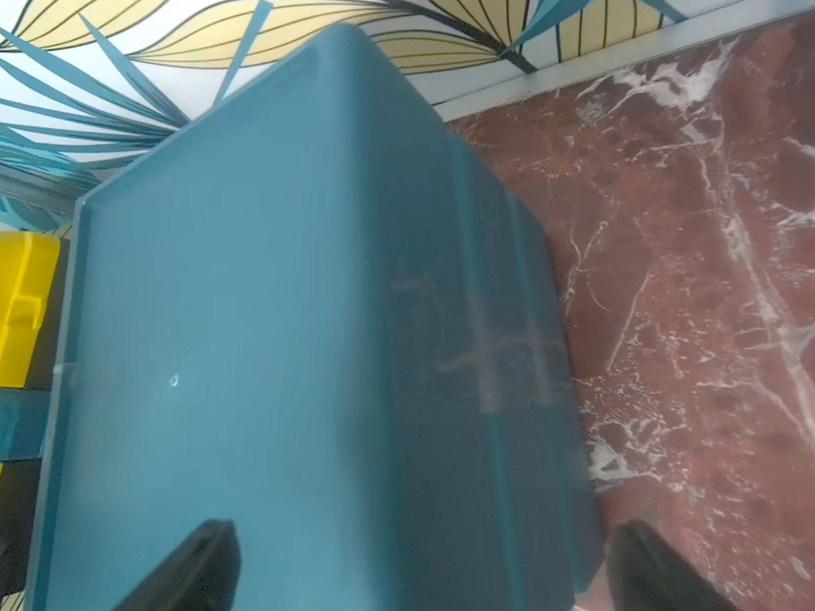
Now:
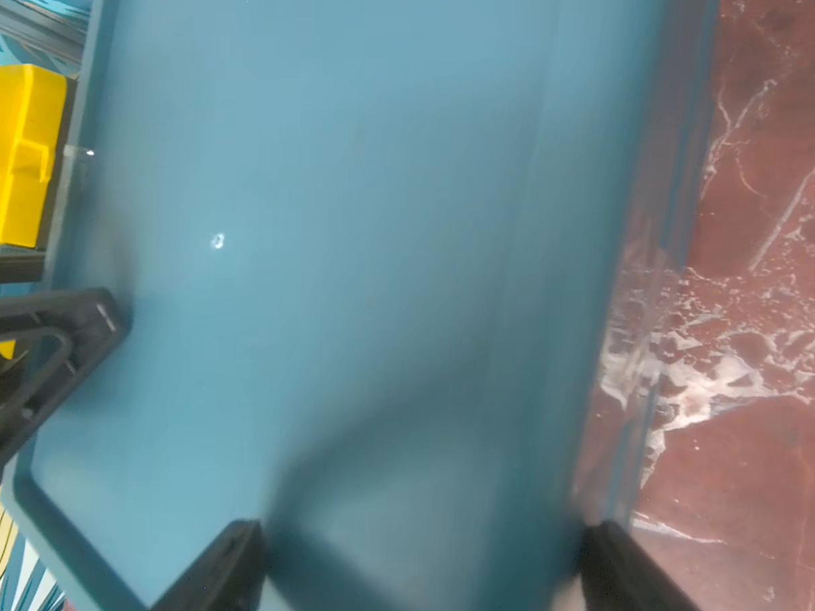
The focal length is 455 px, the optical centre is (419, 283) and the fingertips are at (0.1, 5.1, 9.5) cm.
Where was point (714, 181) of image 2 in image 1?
[574, 299]
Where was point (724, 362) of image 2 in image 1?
[597, 450]
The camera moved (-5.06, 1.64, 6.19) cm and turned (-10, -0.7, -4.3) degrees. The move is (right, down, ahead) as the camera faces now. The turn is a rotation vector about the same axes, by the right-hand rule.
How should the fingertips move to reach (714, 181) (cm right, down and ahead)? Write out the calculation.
In image 1: (574, 299)
Lens distortion: small
Without the rotation = (574, 299) rotated by (10, 0.7, 4.3) degrees = (583, 231)
Disparity in x = 583 − 714 = -131 px
Pixels from centre = 583 − 419 = 164 px
Depth = (focal length × move right − pixels from centre × move ahead) ÷ disparity = (455 × (-5.06) − 164 × 6.19) ÷ (-131) = (-2302.3 − 1015.16) ÷ (-131) = -3317.46 ÷ (-131) = 25.3 cm
Right of the camera ≈ 16.5 cm
Down from the camera ≈ -5.3 cm
Offset = (right, down, depth) − fingertips = (16.5, -5.3, 25.3) − (0.1, 5.1, 9.5) = (16.4, -10.4, 15.8) cm
Between the fingers? no
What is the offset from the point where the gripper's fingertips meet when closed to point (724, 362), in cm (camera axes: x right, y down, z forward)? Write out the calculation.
In image 1: (597, 450)
Lens distortion: small
Without the rotation = (597, 450) rotated by (10, 0.7, 4.3) degrees = (585, 377)
Disparity in x = 585 − 724 = -139 px
Pixels from centre = 585 − 419 = 166 px
Depth = (focal length × move right − pixels from centre × move ahead) ÷ disparity = (455 × (-5.06) − 166 × 6.19) ÷ (-139) = (-2302.3 − 1027.54) ÷ (-139) = -3329.84 ÷ (-139) = 24.0 cm
Right of the camera ≈ 16.1 cm
Down from the camera ≈ 3.9 cm
Offset = (right, down, depth) − fingertips = (16.1, 3.9, 24.0) − (0.1, 5.1, 9.5) = (16.0, -1.2, 14.5) cm
Between the fingers? no
